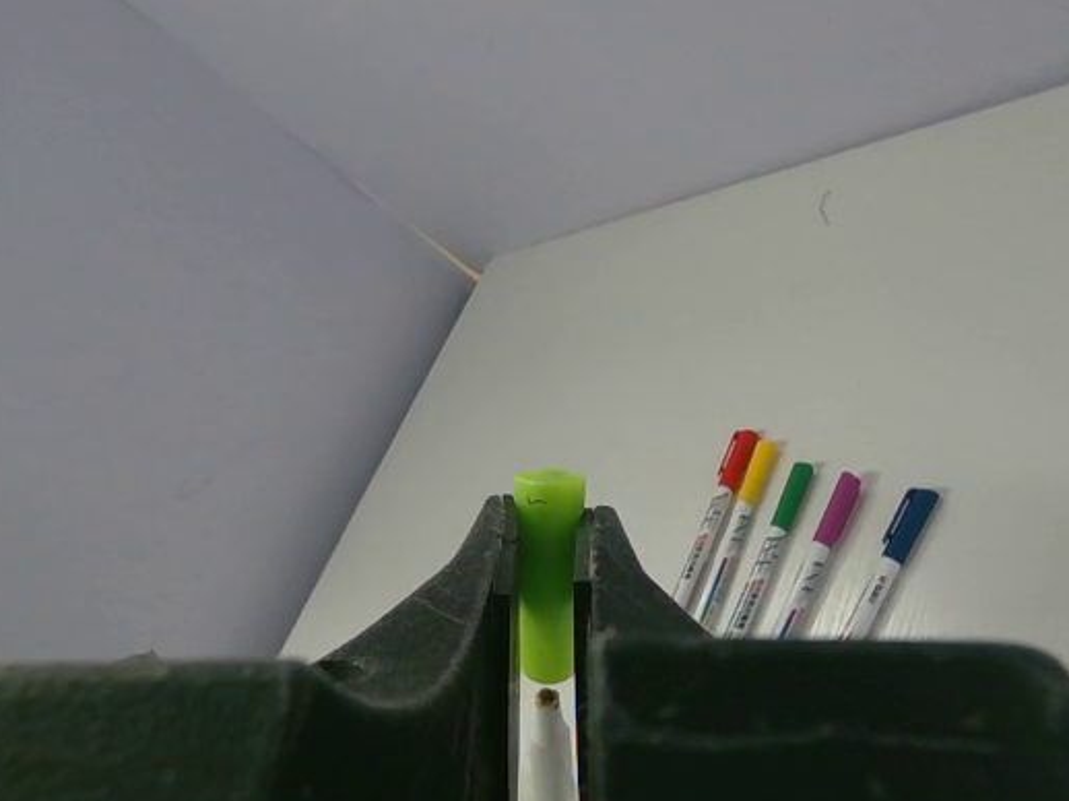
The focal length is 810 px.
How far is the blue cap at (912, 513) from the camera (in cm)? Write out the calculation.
True size: about 3.9 cm
Edge pixels: (890, 557), (926, 489)
Size in pixels = sqrt((926 - 890)^2 + (557 - 489)^2) = 77 px
Distance from the camera = focal length * true size / size in pixels = 810 * 3.9 / 77 = 41.0 cm
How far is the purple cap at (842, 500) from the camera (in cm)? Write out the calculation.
True size: about 4.0 cm
Edge pixels: (824, 543), (854, 475)
Size in pixels = sqrt((854 - 824)^2 + (543 - 475)^2) = 74 px
Distance from the camera = focal length * true size / size in pixels = 810 * 4.0 / 74 = 43.8 cm
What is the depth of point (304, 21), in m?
0.717
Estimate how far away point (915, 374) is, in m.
0.459
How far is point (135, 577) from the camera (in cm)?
76.8
